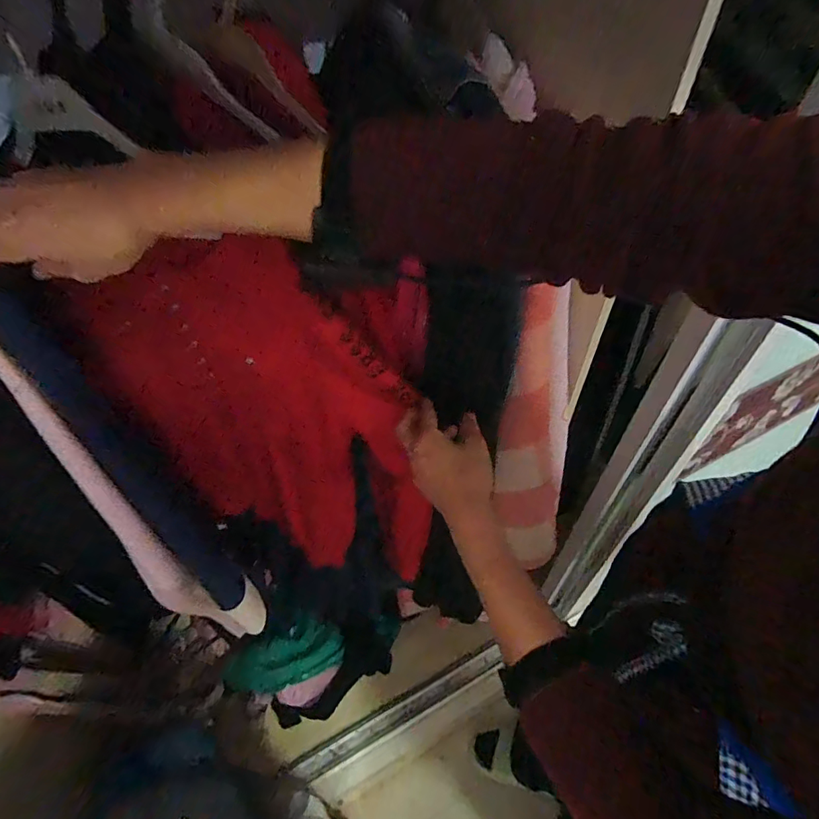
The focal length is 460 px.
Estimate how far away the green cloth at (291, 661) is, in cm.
106.7
